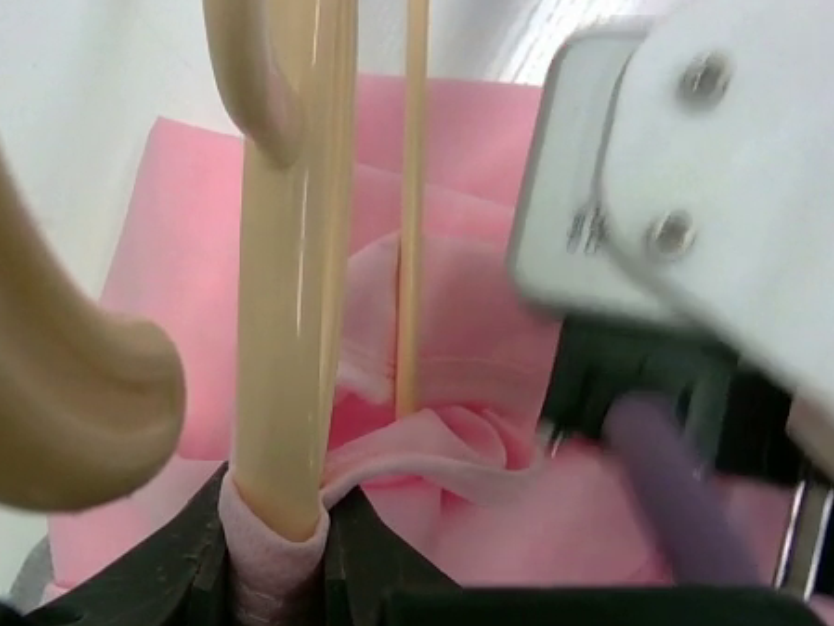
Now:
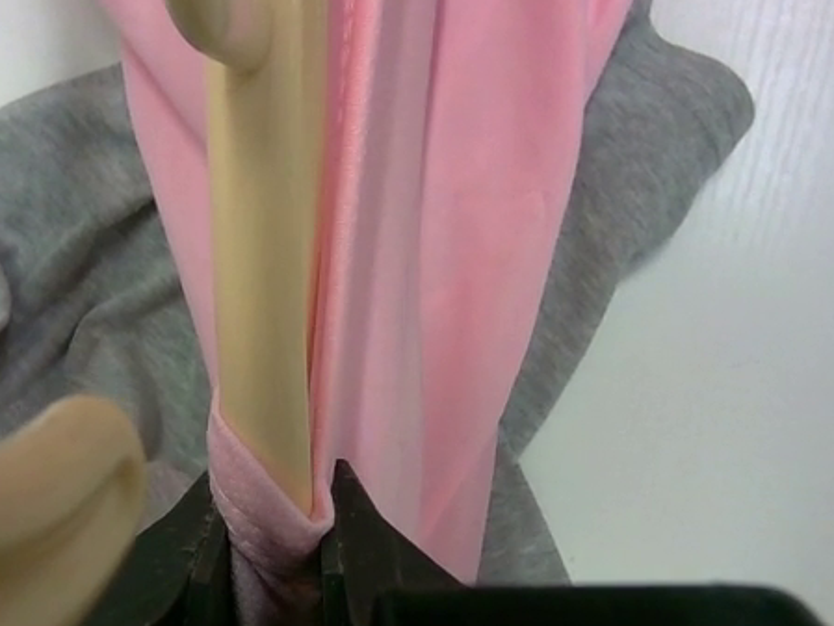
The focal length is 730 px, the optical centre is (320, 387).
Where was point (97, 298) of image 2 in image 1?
hidden
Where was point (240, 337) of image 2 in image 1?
moved
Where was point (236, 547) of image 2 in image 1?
on the gripper
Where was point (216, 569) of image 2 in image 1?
on the gripper
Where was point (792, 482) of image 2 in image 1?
out of view
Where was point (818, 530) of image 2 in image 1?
out of view
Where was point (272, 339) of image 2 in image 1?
moved
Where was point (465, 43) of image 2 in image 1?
hidden
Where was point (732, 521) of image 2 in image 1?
out of view
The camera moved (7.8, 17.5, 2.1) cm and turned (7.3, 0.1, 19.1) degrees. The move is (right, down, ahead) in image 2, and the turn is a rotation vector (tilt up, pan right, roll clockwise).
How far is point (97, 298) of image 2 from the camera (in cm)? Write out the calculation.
In image 1: hidden, so can't triangulate
Depth ≈ 27.2 cm
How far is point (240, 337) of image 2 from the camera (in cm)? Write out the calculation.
In image 1: it moved, so can't triangulate
Depth ≈ 9.3 cm
